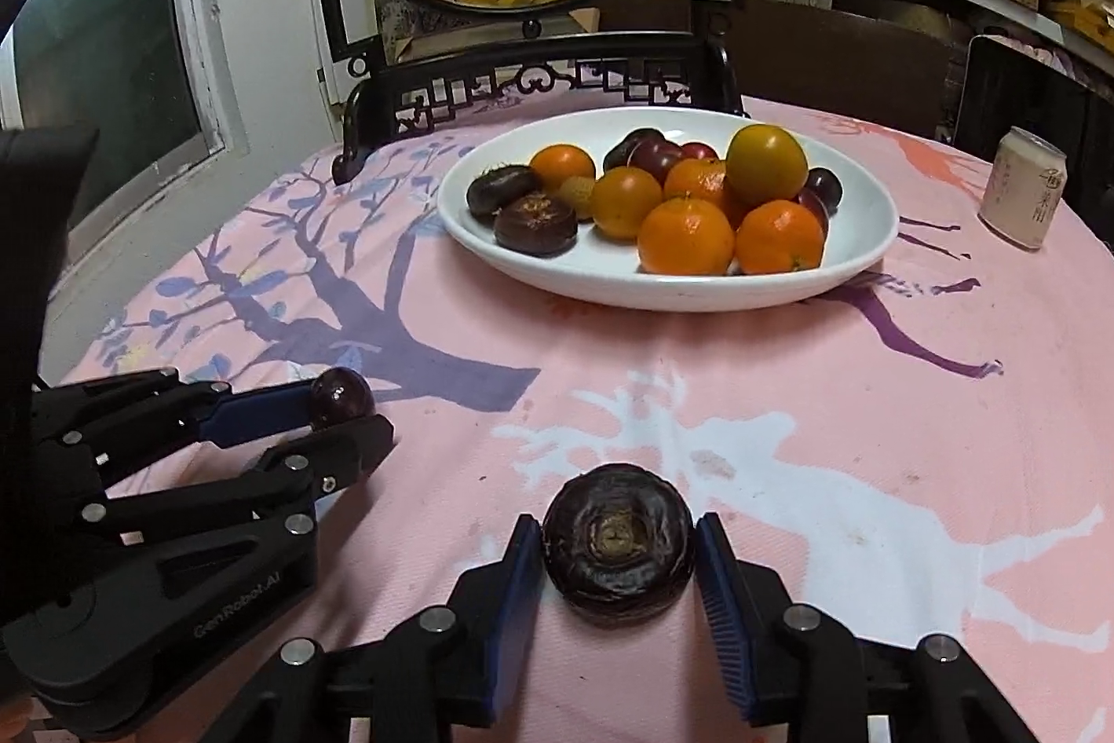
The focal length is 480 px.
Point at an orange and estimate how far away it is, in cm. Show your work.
Pixel: (686, 234)
Endpoints: (638, 236), (735, 236)
Apparent size = 735 - 638 = 97 px
Actual size ≈ 4.0 cm
Depth = focal length × actual size / apparent size = 480 × 4.0 / 97 = 19.8 cm
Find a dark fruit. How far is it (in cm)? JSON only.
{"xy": [616, 525], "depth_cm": 11.9}
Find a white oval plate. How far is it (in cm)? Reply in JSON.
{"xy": [589, 273], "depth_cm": 16.6}
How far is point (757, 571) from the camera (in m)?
0.10
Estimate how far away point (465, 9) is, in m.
0.32
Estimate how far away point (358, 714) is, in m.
0.06
